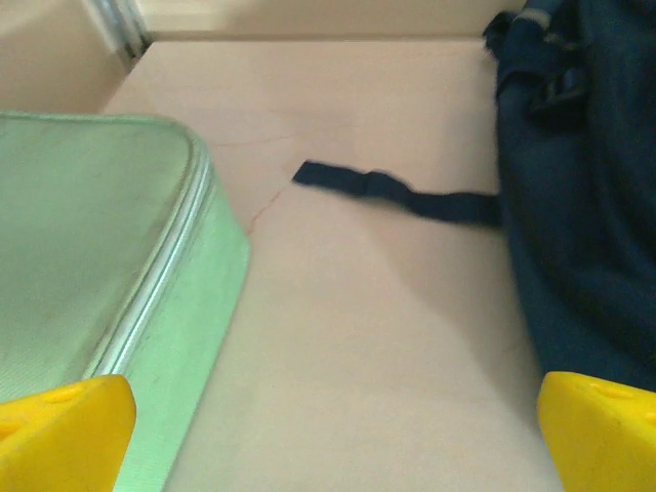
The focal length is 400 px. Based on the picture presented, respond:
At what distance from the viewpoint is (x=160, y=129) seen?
0.733 feet

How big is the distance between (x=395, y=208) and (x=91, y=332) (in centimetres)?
20.8

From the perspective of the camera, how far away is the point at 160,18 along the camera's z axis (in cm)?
48.0

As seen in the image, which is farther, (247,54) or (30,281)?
(247,54)

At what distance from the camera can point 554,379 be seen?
8.8 centimetres

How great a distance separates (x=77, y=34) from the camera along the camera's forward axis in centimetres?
42.0

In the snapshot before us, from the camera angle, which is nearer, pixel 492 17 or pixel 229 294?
pixel 229 294

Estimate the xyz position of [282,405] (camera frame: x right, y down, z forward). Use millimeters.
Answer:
(-26, 88, 222)

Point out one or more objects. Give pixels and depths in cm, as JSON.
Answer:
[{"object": "green case", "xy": [103, 287], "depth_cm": 16.7}, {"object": "loose strap", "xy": [399, 196], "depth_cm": 29.5}, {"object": "bag", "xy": [584, 206], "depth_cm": 19.8}]

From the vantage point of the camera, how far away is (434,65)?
1.309 ft

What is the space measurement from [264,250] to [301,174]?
74mm

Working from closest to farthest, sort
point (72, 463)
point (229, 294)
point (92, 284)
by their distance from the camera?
point (72, 463)
point (92, 284)
point (229, 294)

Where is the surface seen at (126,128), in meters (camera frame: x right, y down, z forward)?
(-0.115, -0.066, 0.227)

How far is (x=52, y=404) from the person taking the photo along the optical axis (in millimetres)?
76

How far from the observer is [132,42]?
482 millimetres

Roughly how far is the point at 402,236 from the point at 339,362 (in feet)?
0.32

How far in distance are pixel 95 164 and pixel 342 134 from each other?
199 mm

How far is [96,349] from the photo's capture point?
0.15 metres
